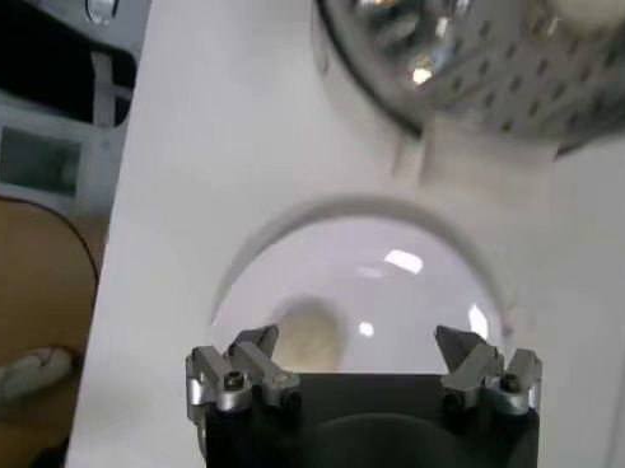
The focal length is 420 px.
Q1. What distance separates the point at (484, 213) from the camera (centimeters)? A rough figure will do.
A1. about 46 centimeters

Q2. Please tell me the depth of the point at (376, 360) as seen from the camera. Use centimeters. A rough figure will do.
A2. about 45 centimeters

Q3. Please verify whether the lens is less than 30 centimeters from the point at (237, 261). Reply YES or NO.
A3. NO

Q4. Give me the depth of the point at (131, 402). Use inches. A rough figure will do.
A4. about 18 inches

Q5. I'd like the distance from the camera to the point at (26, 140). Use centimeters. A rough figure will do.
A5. about 91 centimeters

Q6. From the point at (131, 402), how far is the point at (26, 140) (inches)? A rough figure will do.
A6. about 29 inches

